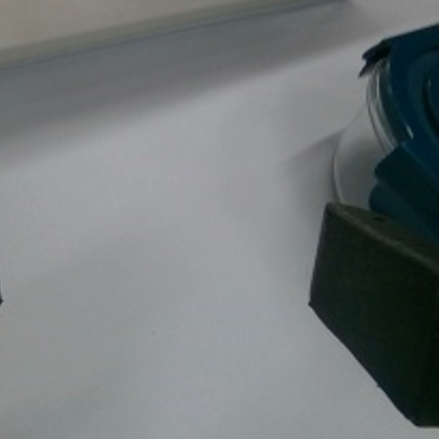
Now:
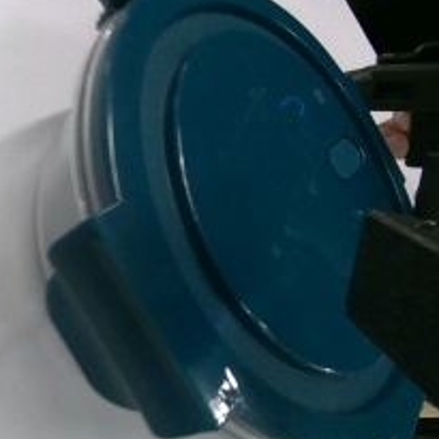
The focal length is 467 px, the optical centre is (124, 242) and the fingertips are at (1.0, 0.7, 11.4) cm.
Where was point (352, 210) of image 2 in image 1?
out of view
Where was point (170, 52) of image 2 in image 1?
[418, 75]
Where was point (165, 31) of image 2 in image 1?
[412, 64]
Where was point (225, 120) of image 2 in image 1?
out of view
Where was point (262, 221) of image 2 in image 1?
out of view
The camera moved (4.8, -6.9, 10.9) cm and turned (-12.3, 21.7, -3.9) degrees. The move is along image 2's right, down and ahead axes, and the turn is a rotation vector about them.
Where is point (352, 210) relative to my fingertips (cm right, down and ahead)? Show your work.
Same point in image 1: out of view, so can't triangulate
Depth ≈ 15.1 cm
Right of the camera = (x − centre x) × depth ÷ focal length = (352 − 124) × 15.1 ÷ 467 = 7.4 cm
Down from the camera = (y − centre y) × depth ÷ focal length = (210 − 242) × 15.1 ÷ 467 = -1.0 cm
Offset = (right, down, depth) − fingertips = (7.4, -1.0, 15.1) − (1.0, 0.7, 11.4) = (6.4, -1.7, 3.7) cm
Would the fingertips close on that exact spot? no
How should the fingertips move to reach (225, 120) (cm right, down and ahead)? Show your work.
Same point in image 1: out of view, so can't triangulate
Depth ≈ 12.5 cm
Right of the camera = (x − centre x) × depth ÷ focal length = (225 − 124) × 12.5 ÷ 467 = 2.7 cm
Down from the camera = (y − centre y) × depth ÷ focal length = (120 − 242) × 12.5 ÷ 467 = -3.3 cm
Offset = (right, down, depth) − fingertips = (2.7, -3.3, 12.5) − (1.0, 0.7, 11.4) = (1.7, -4.0, 1.1) cm
Would the fingertips close on that exact spot? no
